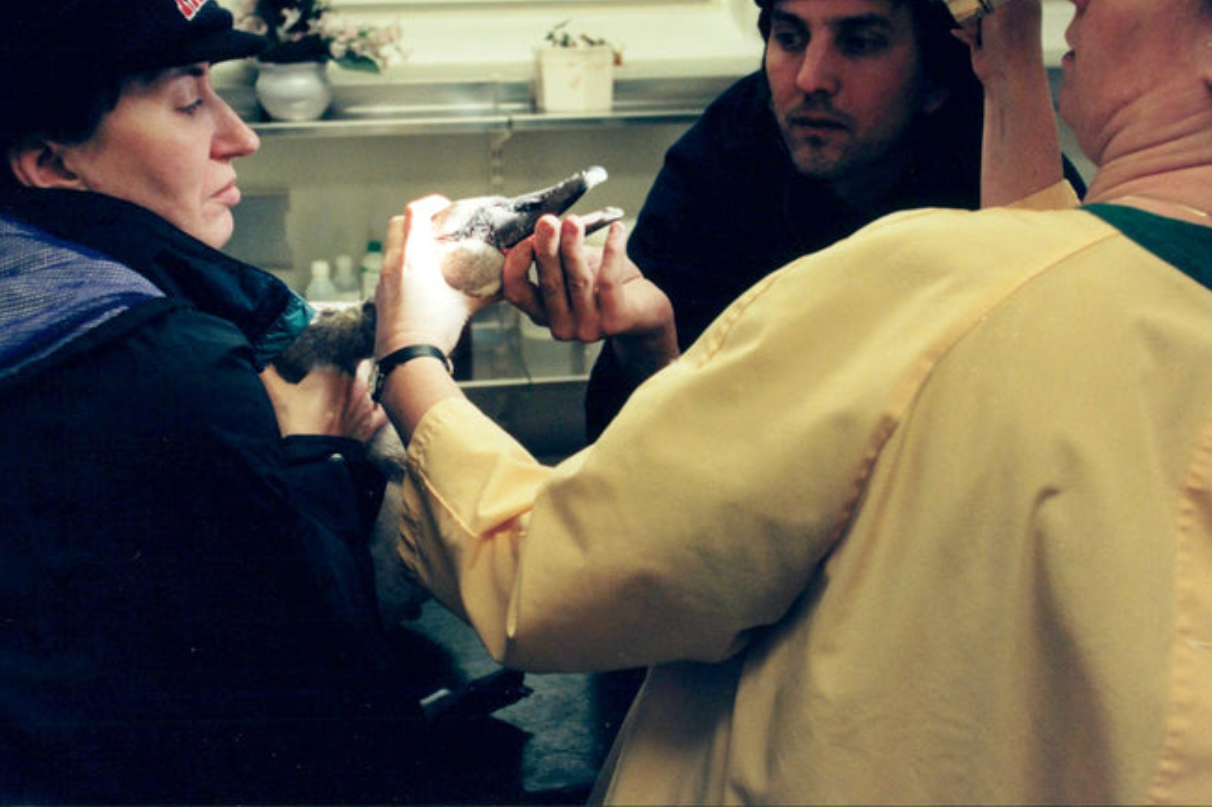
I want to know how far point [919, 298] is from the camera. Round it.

1.1 m

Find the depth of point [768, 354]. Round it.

1.1 m

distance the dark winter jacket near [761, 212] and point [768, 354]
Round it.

0.8 m

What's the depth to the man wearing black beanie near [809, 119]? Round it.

1.8 m

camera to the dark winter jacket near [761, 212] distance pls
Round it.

1.9 m

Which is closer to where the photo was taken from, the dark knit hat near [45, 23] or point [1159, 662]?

point [1159, 662]

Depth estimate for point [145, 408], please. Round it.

1.3 m

